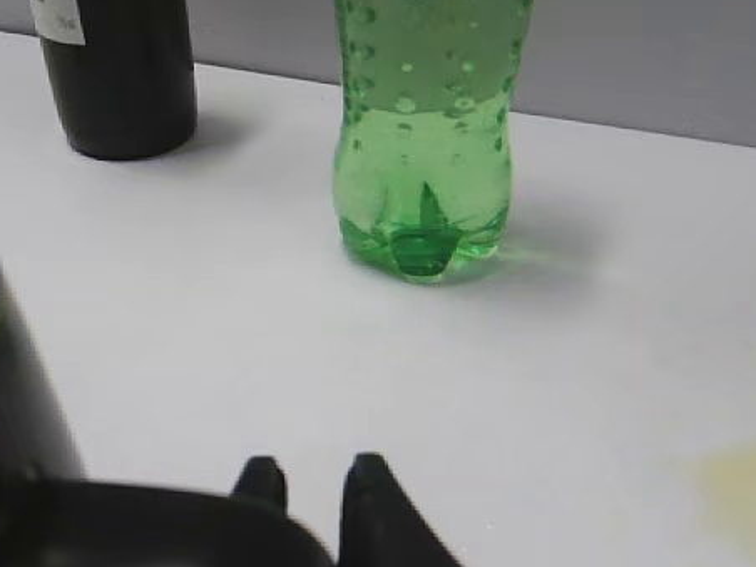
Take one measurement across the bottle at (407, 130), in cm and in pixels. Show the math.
Real span ≈ 5.1 cm
Edges: (342, 130), (507, 130)
Span in pixels = 507 - 342 = 165 px
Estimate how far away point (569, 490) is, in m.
0.20
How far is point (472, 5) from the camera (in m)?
0.21
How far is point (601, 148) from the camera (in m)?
0.35
